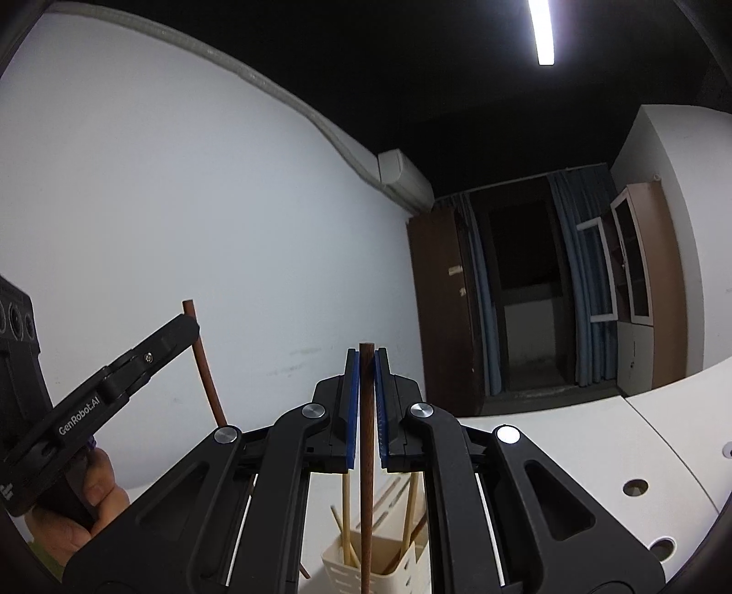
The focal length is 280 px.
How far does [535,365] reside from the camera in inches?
113.14

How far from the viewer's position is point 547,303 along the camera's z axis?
2836 millimetres

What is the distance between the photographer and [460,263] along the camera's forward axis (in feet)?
7.13

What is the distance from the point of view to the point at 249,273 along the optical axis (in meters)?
0.99

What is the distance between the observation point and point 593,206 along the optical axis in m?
2.12

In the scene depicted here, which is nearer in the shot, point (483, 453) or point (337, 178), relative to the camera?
point (483, 453)

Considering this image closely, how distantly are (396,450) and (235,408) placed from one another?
0.94 meters

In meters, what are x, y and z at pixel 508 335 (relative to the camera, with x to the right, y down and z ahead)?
(1.743, 0.545, 3.079)

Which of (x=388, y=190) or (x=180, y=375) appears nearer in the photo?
(x=180, y=375)

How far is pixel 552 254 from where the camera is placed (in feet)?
8.66

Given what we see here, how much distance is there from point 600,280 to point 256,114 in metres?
3.07

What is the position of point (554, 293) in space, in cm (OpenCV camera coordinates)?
(223.0, 3.5, 279.2)

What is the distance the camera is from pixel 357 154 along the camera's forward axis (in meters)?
1.85

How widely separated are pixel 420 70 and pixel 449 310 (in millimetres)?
1854

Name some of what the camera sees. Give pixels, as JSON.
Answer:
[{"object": "cream holder", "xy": [389, 571]}]

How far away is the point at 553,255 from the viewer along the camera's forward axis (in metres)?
2.64

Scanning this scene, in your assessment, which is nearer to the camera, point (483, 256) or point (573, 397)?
point (573, 397)

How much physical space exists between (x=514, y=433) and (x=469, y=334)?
2.21 m
